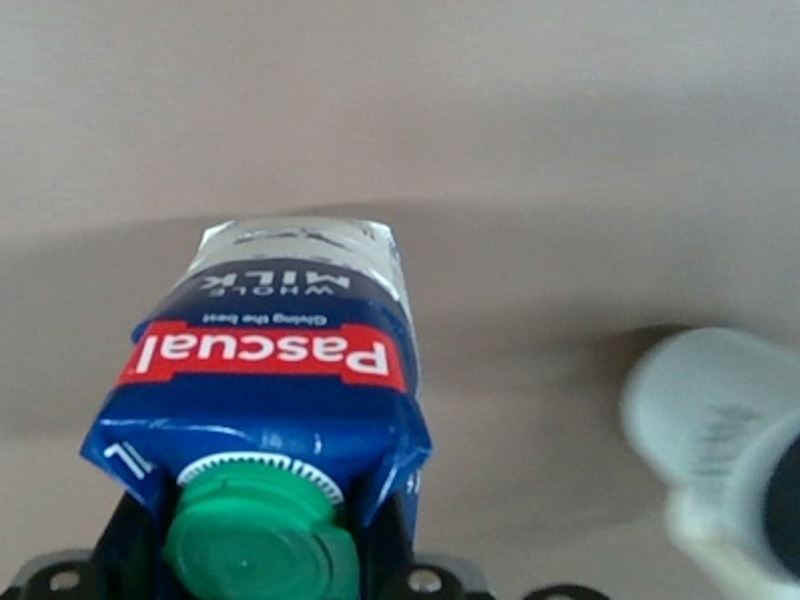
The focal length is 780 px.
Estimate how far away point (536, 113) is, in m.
0.363
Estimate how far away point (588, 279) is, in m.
0.381
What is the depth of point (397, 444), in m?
0.132
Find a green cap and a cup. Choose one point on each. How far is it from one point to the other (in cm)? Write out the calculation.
Green cap: pixel (263, 536), depth ≈ 13.1 cm
Cup: pixel (746, 456), depth ≈ 28.8 cm
Offset in the image plane ≈ 17.3 cm
Depth offset = 28.8 − 13.1 = 15.7 cm
Straight-line distance = √(offset in the image plane² + depth offset²) = √(17.3² + 15.7²) = 23.4 cm
